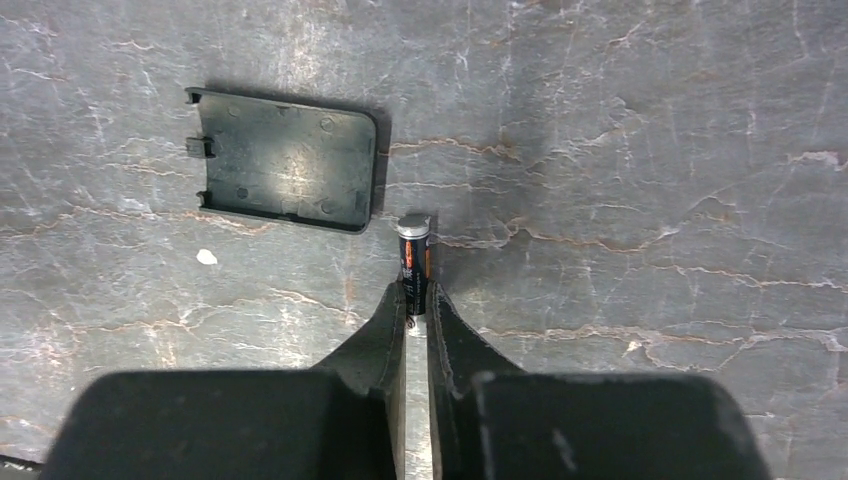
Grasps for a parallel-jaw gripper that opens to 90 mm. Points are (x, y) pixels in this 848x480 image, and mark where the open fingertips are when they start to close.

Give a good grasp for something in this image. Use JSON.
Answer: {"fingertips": [[285, 55], [287, 249]]}

